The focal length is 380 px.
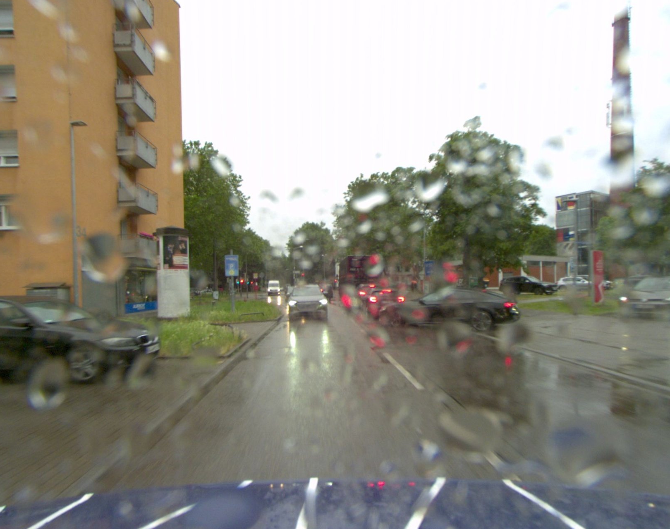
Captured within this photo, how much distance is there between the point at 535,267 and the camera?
5781 centimetres

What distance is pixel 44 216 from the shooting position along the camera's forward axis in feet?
51.3

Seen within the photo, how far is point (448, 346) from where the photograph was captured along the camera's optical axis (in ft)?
33.2

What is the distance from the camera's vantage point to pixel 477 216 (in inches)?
631

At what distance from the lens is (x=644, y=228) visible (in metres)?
25.7

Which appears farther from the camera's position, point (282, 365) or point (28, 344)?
point (282, 365)

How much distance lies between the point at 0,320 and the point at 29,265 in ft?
41.0

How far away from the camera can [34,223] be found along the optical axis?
15.6 metres

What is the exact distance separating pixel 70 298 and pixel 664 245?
35149 mm

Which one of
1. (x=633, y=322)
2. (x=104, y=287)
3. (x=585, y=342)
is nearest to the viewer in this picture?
(x=585, y=342)

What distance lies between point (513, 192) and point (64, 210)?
62.3ft

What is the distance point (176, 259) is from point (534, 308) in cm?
1782

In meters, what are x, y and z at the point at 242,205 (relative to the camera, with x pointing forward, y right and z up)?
(45.13, -11.27, 6.96)

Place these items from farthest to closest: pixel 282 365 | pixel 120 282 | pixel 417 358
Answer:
1. pixel 120 282
2. pixel 417 358
3. pixel 282 365

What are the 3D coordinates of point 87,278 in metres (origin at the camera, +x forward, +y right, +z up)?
(16.69, -11.45, -0.65)

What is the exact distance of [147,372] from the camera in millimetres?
7075

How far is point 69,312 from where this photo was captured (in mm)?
7036

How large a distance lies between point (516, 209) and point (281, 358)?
13.0 meters

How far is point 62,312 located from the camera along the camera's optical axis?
22.9 feet

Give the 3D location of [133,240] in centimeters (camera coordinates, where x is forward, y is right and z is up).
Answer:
(2157, -1189, 137)

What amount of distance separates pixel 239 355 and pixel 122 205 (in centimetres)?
1494

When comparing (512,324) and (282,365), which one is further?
(512,324)

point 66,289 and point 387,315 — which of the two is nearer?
point 387,315
